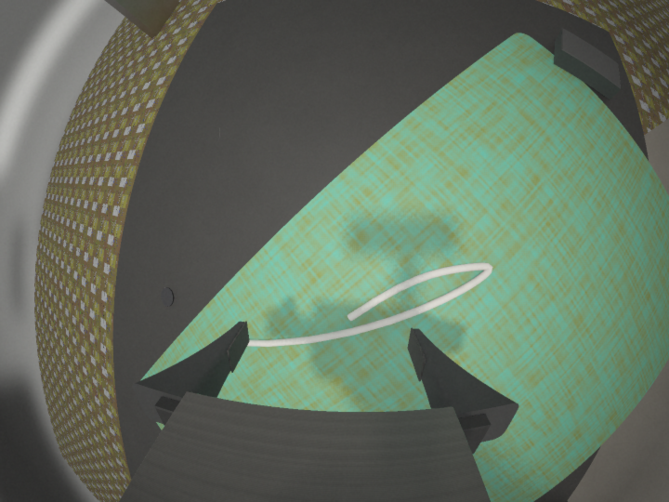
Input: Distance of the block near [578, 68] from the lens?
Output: 14 centimeters
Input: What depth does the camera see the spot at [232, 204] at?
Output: 22 centimeters
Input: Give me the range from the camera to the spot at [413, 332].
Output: 12 centimeters
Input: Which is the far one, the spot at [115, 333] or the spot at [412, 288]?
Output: the spot at [115, 333]
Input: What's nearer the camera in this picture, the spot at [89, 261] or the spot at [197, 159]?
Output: the spot at [197, 159]
